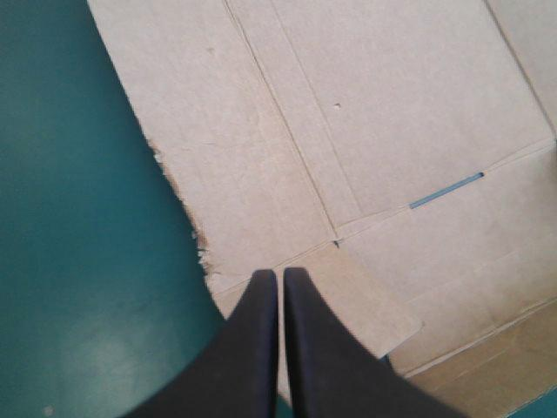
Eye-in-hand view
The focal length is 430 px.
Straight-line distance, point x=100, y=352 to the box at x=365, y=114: 25.6 cm.
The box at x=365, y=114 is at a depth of 32.4 cm.
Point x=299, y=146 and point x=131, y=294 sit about 16.1 cm from each other.
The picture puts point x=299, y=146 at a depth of 31.9 cm.
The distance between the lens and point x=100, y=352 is 30.3 cm.
